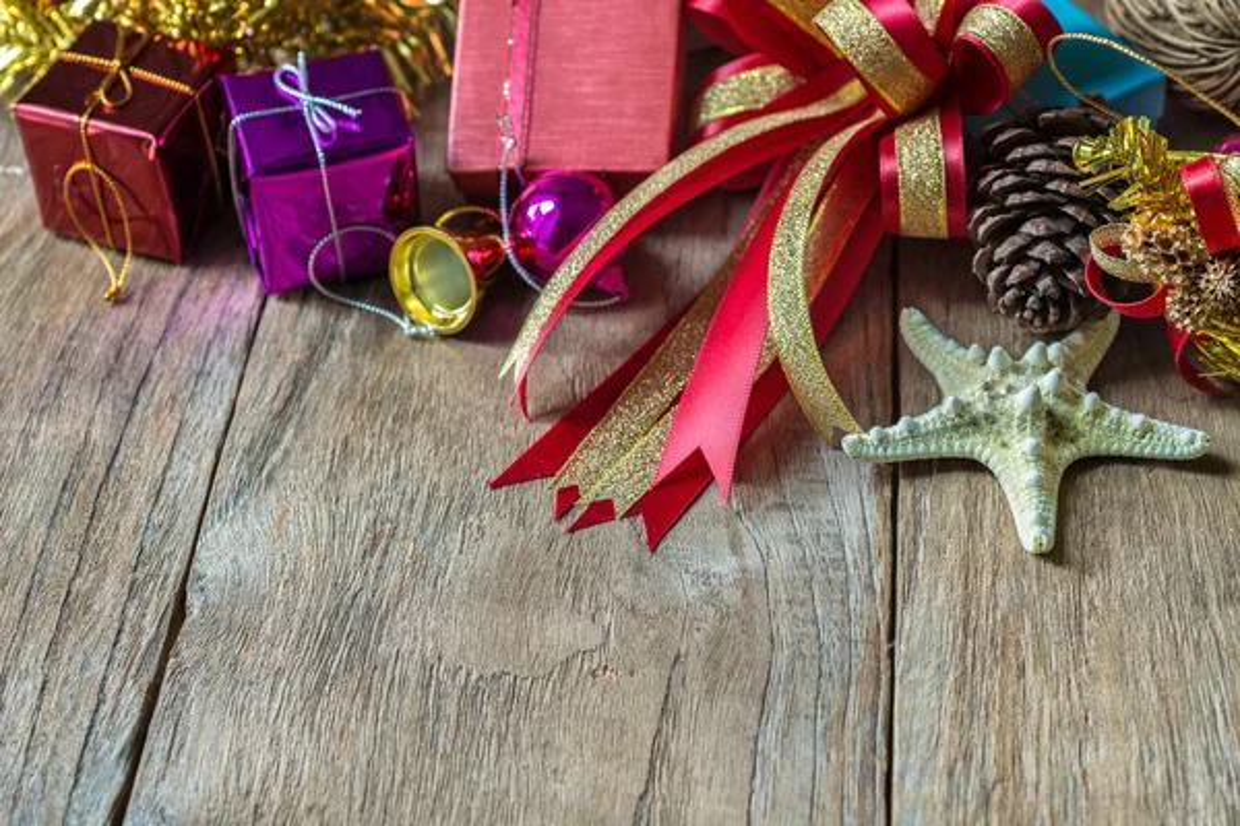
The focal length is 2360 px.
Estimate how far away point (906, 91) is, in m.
0.561
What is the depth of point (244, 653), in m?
0.513
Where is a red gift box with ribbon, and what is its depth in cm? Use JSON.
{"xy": [127, 139], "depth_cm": 56.6}
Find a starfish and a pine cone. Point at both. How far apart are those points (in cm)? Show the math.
Starfish: pixel (1021, 418), depth ≈ 52.9 cm
Pine cone: pixel (1038, 219), depth ≈ 54.6 cm
Offset across the image ≈ 4.6 cm
Depth offset = 54.6 − 52.9 = 1.7 cm
Total distance = √(offset across the image² + depth offset²) = √(4.6² + 1.7²) = 4.9 cm
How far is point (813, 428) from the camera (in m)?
0.552
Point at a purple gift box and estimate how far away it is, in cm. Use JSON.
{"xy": [300, 176], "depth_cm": 55.9}
